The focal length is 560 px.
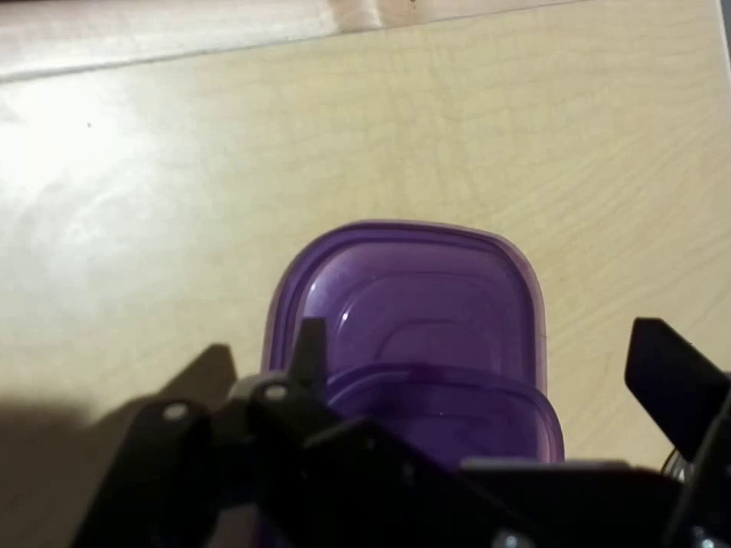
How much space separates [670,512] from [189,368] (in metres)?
0.153

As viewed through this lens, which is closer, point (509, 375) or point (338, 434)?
point (338, 434)

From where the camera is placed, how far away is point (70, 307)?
0.557 ft

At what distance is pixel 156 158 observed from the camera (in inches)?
7.27

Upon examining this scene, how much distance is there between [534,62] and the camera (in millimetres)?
303

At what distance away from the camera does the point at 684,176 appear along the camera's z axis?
411mm

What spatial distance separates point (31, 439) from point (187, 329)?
0.178ft

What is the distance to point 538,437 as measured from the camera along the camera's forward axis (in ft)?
0.885

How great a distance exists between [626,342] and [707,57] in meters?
0.242

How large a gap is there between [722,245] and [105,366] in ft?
1.518

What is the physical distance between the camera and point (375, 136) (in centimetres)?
23.9

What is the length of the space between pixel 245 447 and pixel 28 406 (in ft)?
0.293

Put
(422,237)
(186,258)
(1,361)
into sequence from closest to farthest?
(1,361) → (186,258) → (422,237)

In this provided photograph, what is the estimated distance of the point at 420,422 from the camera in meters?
0.232

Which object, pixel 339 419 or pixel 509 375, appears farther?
pixel 509 375

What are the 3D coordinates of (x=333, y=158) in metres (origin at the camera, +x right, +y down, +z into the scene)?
(-0.013, -0.047, 0.226)

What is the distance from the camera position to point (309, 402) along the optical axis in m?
0.114

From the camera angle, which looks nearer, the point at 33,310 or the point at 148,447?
the point at 148,447

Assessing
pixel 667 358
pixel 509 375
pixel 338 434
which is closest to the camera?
pixel 338 434

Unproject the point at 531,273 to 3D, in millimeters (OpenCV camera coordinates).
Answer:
(88, 0, 294)

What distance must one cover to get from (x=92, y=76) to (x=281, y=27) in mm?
73

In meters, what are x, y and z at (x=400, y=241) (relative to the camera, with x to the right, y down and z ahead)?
(0.015, -0.014, 0.241)

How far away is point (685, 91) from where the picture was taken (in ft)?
1.343
